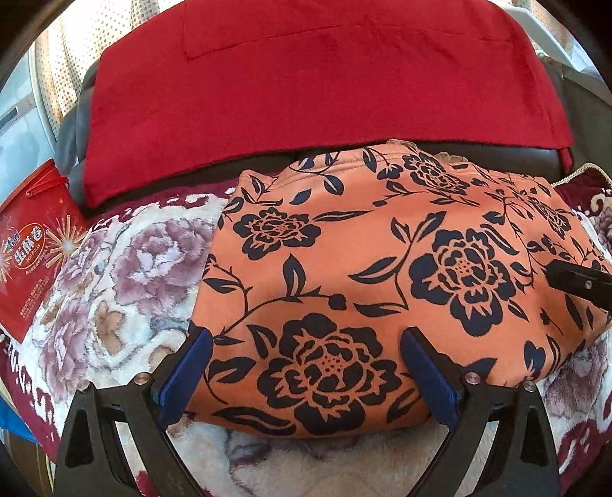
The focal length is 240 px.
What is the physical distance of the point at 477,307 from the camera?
0.335 ft

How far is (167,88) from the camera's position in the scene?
0.297 m

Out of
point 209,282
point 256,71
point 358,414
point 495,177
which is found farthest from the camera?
point 256,71

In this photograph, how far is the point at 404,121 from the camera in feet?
0.954

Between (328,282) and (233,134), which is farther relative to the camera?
(233,134)

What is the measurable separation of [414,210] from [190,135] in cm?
36.8

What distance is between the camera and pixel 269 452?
0.350 ft

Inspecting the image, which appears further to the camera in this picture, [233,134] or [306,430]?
[233,134]

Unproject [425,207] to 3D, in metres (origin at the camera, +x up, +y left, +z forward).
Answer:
(0.040, -0.087, 0.152)

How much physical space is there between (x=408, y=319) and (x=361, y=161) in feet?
0.536

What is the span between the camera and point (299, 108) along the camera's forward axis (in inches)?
11.97

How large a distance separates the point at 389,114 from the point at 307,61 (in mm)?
162

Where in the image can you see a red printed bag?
[31, 249]

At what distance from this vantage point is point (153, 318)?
168 mm

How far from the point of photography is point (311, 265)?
0.153 metres

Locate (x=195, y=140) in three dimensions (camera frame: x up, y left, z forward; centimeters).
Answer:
(20.3, 18.4, 32.4)

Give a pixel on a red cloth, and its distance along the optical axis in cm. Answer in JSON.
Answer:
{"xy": [306, 84], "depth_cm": 29.2}

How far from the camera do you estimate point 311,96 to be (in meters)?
0.297

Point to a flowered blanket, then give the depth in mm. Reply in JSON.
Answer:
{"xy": [126, 275], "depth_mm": 195}

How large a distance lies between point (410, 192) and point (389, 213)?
3.6 cm
